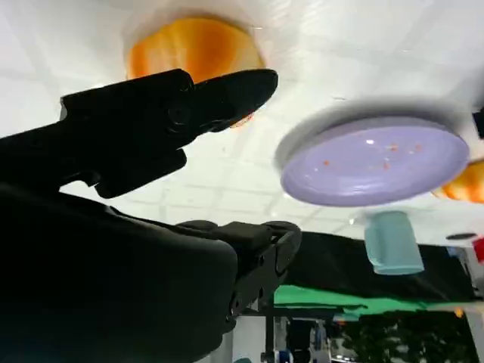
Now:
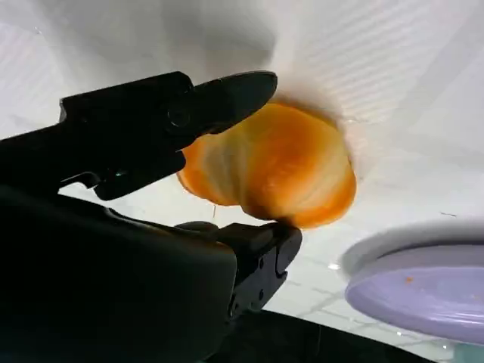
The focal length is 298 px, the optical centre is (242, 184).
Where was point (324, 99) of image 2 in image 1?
[236, 11]
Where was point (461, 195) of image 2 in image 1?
[343, 80]
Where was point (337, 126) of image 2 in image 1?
[248, 33]
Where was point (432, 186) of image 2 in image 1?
[323, 76]
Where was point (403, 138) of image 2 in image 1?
[296, 37]
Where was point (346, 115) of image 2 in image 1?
[255, 23]
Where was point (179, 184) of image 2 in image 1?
hidden
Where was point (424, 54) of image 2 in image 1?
out of view
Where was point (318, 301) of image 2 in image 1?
[264, 204]
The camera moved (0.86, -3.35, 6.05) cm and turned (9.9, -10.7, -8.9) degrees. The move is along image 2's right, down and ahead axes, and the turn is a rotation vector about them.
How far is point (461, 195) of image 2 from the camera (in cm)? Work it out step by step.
In image 1: (343, 80)
Lens distortion: small
With the camera's turn undone = (343, 80) rotated by (-9.9, 10.7, 8.9) degrees = (416, 150)
Parallax in x = 416 - 461 = -45 px
Pixels from centre = 416 - 242 = 174 px
Depth = (focal length * move right - pixels from centre * move ahead) / parallax = (298 * 0.86 - 174 * 6.05) / (-45) = (256.28 - 1052.7) / (-45) = -796.42 / (-45) = 17.7 cm
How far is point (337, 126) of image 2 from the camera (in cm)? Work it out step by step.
In image 1: (248, 33)
Lens distortion: small
With the camera's turn undone = (248, 33) rotated by (-9.9, 10.7, 8.9) degrees = (321, 97)
Parallax in y = 97 - 126 = -29 px
Pixels from centre = 97 - 184 = -87 px
Depth = (focal length * move down - pixels from centre * move ahead) / parallax = (298 * (-3.35) - (-87) * 6.05) / (-29) = (-998.3 - (-526.35)) / (-29) = -471.95 / (-29) = 16.3 cm
